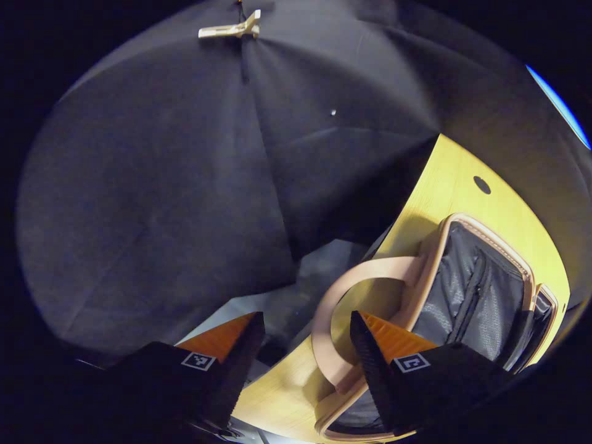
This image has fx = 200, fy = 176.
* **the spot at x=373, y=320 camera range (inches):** 4
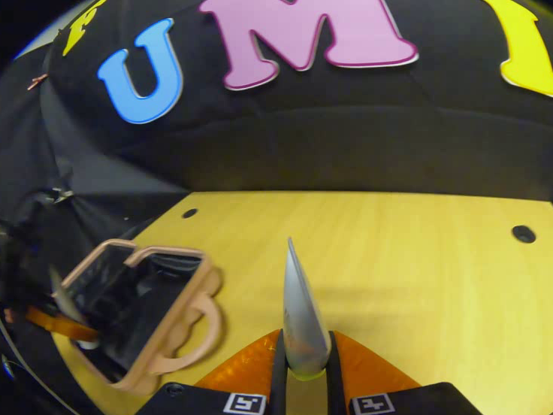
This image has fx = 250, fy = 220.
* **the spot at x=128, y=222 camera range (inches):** 32
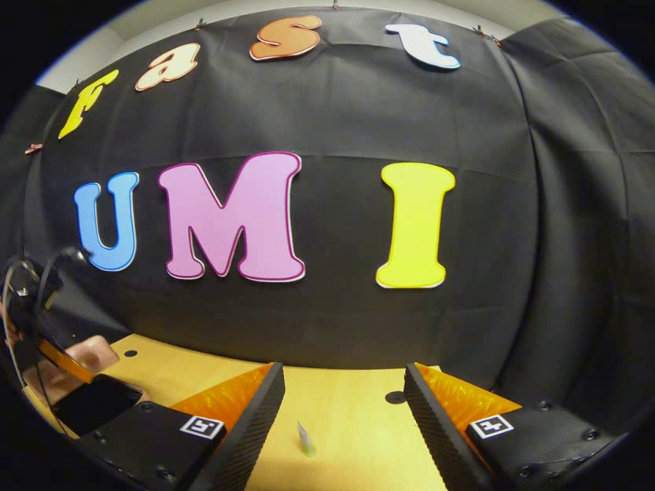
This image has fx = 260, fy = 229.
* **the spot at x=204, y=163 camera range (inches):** 19
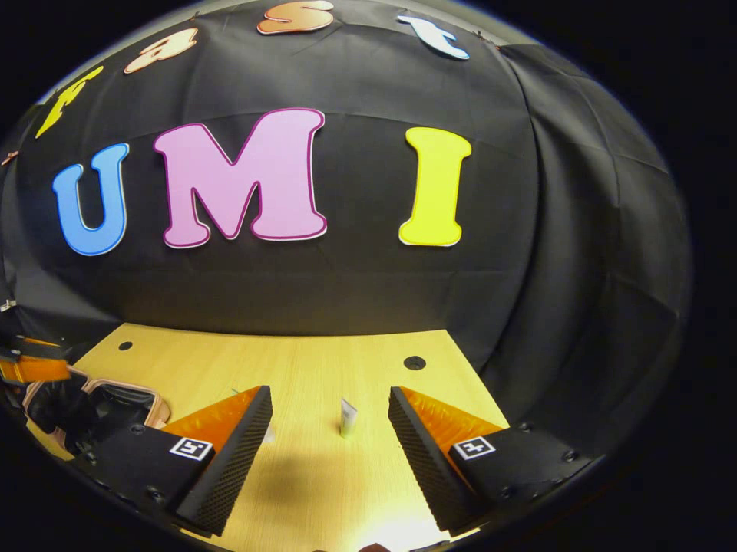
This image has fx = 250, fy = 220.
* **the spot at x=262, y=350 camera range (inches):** 22
